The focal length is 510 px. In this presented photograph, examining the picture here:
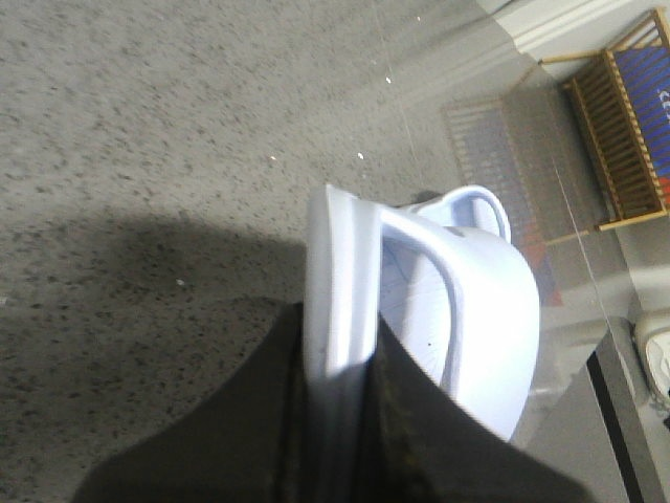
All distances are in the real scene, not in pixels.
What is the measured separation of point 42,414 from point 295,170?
20.0 cm

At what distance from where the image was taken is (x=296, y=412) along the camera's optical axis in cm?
8.6

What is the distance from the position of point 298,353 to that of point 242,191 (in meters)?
0.192

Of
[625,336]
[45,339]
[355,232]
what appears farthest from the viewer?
[625,336]

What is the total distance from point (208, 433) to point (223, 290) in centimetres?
18.9

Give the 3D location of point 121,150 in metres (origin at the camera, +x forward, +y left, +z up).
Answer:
(0.229, 0.095, 0.034)

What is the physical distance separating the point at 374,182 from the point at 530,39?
2.944 feet

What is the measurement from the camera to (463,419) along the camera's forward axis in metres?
0.076

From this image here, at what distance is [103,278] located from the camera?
20.4 cm

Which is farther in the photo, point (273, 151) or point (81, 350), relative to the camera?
point (273, 151)

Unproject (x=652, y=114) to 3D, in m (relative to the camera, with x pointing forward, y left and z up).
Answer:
(1.228, -0.752, 0.269)

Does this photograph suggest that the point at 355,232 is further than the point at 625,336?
No

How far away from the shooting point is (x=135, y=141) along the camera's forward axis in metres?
0.237

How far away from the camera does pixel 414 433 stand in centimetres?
7.0

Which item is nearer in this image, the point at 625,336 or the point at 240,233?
the point at 240,233

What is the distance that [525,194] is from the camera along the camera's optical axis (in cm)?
79.3

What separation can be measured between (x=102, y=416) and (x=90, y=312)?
1.50 inches

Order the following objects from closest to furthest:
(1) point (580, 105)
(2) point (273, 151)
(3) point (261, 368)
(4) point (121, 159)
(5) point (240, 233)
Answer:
(3) point (261, 368), (4) point (121, 159), (5) point (240, 233), (2) point (273, 151), (1) point (580, 105)

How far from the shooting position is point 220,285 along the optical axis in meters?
0.250

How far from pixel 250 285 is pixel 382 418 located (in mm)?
197

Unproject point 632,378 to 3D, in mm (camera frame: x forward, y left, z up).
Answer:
(978, -561, -284)

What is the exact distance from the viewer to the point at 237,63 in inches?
12.39

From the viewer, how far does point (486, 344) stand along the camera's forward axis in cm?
16.7
